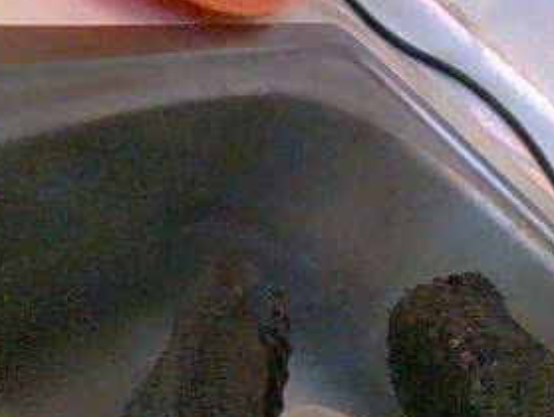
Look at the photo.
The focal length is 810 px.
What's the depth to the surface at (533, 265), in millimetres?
Approx. 408 mm.

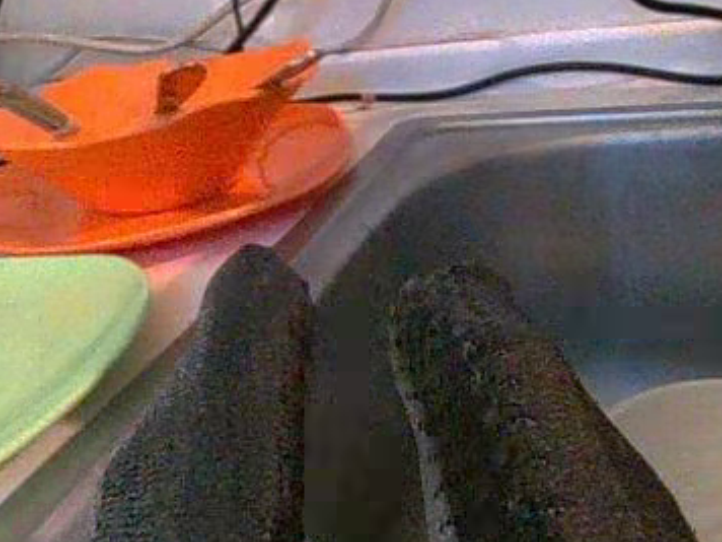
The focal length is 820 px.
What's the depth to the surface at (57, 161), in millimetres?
Approx. 369 mm.

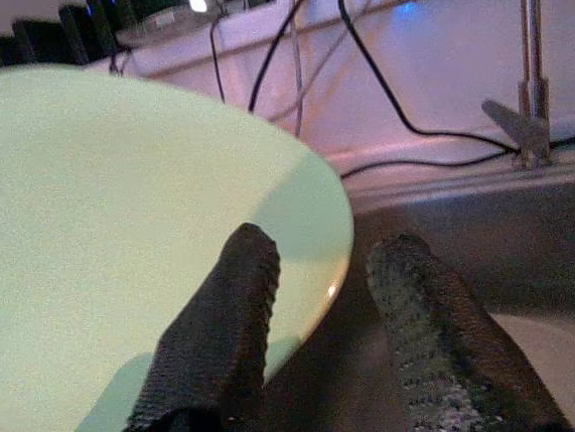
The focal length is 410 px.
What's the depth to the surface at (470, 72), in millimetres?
Approx. 463 mm.

